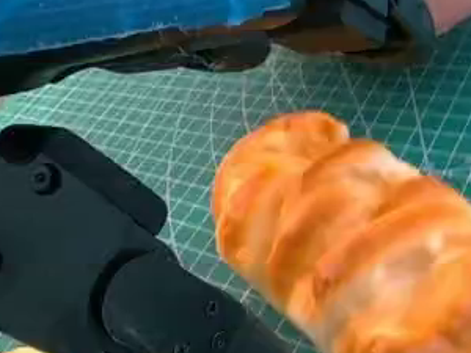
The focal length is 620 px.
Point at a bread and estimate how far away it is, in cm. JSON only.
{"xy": [424, 300], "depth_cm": 14.3}
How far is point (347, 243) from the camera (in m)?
0.15
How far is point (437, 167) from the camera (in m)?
0.23
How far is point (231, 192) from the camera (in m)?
0.19
